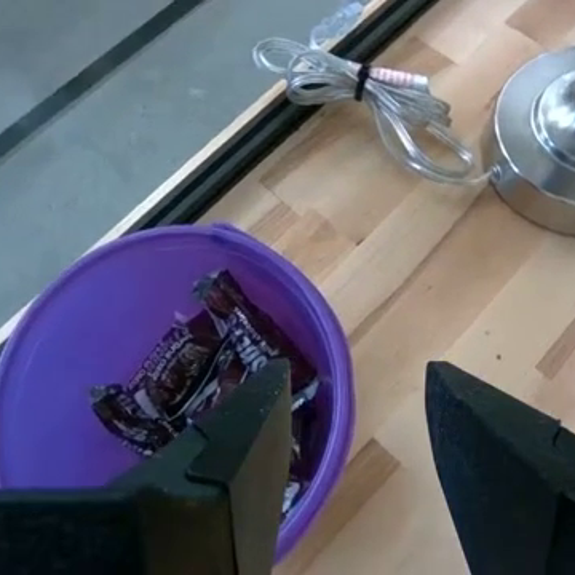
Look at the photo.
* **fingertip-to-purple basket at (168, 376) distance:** 18.7 cm
